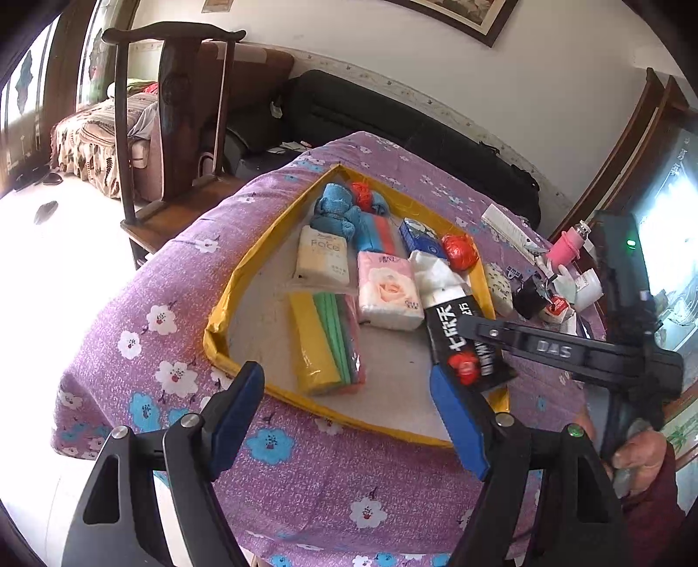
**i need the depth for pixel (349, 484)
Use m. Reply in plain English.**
The z-distance from the camera to pixel (349, 484) is 0.134 meters.

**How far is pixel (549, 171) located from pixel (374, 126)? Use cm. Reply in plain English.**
As the crow flies, pixel (549, 171) to pixel (374, 126) is 133.2 centimeters.

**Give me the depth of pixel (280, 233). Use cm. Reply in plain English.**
Looking through the camera, pixel (280, 233) is about 22.7 centimeters away.

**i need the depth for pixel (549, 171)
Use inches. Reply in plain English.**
From the lens, pixel (549, 171) is about 55.6 inches away.

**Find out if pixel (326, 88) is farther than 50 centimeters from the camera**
yep

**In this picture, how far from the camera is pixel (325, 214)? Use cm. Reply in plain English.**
Pixel (325, 214) sits 27.2 centimeters from the camera.

